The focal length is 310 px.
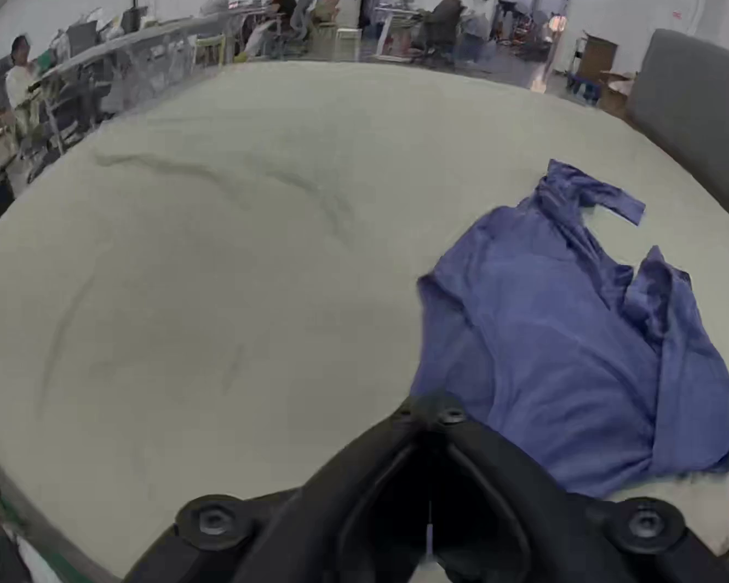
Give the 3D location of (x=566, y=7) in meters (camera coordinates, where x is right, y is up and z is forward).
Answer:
(3.886, 5.903, 3.594)

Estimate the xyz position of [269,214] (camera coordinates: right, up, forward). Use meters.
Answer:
(-0.122, 0.092, 0.375)

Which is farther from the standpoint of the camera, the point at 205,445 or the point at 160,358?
the point at 160,358

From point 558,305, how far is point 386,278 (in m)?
0.178

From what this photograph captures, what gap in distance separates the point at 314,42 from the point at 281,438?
5.561 meters

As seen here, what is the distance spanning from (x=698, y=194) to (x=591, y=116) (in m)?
0.543

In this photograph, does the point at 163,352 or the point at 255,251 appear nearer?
the point at 163,352

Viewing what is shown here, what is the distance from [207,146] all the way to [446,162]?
0.442 meters

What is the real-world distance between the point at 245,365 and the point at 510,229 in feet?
1.041

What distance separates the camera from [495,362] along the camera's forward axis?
0.803 feet

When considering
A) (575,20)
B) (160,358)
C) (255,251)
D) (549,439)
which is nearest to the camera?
(549,439)

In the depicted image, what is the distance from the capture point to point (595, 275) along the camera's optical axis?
0.284 m

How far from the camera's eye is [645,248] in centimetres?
34.0

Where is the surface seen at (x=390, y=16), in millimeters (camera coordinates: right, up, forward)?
(147, 3475, 2932)

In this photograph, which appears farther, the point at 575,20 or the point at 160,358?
the point at 575,20

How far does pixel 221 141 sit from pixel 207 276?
1.164 ft

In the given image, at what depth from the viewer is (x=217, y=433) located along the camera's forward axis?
21.5cm

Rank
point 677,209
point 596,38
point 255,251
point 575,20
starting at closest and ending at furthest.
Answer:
point 255,251 < point 677,209 < point 596,38 < point 575,20

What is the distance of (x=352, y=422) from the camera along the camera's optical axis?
0.727ft

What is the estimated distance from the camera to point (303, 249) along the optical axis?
337mm

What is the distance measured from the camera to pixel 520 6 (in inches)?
155.37

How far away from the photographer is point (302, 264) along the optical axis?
323 millimetres

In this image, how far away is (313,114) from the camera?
1.977 ft
